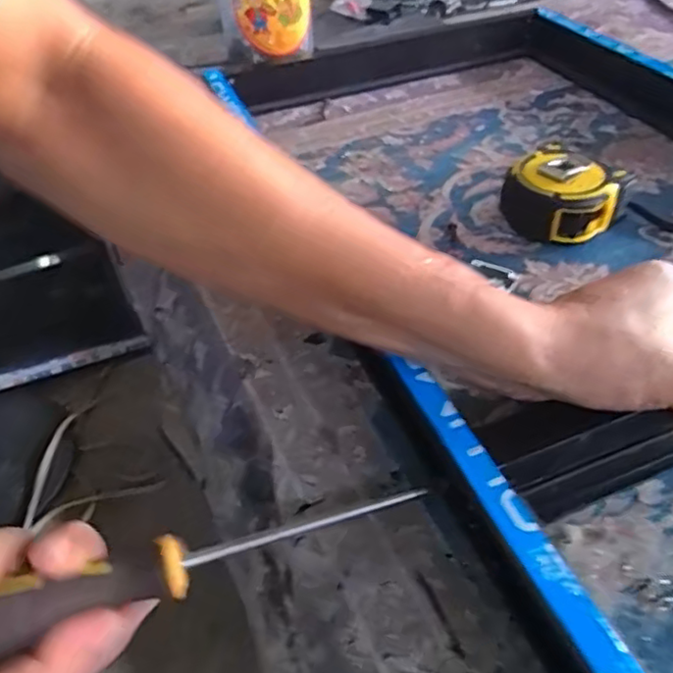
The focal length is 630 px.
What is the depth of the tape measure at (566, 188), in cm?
46.6
